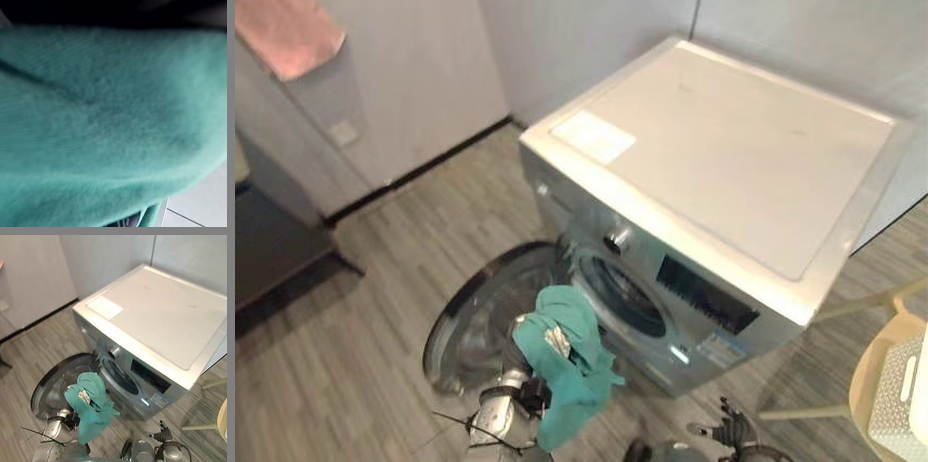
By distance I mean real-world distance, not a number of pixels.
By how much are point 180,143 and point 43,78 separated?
0.06 m

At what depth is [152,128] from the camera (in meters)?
0.06

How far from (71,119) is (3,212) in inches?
1.75

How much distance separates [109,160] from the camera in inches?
2.34

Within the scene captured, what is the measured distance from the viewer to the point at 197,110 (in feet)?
0.19

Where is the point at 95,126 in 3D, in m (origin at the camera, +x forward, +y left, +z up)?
(0.056, 0.007, -0.005)

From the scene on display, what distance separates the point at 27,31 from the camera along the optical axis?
49mm

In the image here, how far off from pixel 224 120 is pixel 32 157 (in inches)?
3.18

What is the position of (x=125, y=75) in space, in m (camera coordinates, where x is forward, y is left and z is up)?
(0.053, -0.005, 0.014)

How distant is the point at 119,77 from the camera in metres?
0.05

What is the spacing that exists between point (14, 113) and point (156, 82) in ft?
0.17

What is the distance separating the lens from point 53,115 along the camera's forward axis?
0.05 m

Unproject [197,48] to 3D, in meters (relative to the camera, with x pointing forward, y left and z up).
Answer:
(0.050, -0.028, 0.022)

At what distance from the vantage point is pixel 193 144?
2.50 inches

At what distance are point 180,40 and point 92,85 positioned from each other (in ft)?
0.11

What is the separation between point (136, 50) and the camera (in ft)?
0.17

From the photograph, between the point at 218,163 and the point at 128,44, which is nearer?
the point at 128,44

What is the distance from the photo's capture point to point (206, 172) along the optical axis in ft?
0.24

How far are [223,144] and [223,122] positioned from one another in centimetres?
1.2
